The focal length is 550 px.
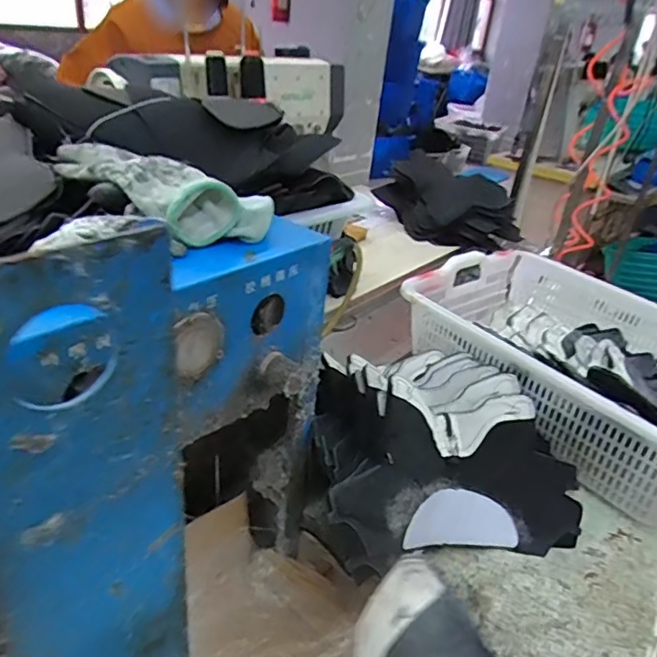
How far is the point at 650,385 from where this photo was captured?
0.97 m

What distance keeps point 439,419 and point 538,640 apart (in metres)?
0.26

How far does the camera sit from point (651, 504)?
2.308 ft

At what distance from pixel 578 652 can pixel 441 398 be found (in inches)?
12.19

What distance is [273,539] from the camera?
2.276ft

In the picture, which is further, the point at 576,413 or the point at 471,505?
the point at 576,413

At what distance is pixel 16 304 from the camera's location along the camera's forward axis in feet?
0.35

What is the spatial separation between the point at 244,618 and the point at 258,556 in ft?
0.24

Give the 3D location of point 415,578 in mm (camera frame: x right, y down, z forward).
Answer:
(54, 156, 342)

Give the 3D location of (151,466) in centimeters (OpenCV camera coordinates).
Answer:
(-5.0, 3.9, 15.5)

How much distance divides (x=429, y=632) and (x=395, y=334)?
0.84 meters

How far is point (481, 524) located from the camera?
67.7 centimetres

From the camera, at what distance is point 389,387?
636mm

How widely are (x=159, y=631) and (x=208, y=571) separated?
0.51 m

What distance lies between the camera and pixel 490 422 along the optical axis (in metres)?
0.69

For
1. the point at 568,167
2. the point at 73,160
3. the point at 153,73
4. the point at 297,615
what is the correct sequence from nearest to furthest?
the point at 73,160, the point at 297,615, the point at 153,73, the point at 568,167

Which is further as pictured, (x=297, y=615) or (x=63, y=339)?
(x=297, y=615)

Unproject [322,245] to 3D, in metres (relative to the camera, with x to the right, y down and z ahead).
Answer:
(-0.006, -0.076, 0.499)

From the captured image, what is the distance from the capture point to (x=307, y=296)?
1.684 feet

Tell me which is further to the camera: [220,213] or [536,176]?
[536,176]

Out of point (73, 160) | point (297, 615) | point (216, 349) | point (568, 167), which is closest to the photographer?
point (216, 349)

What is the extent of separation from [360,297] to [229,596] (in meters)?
0.68

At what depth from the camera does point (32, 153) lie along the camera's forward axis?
0.61m
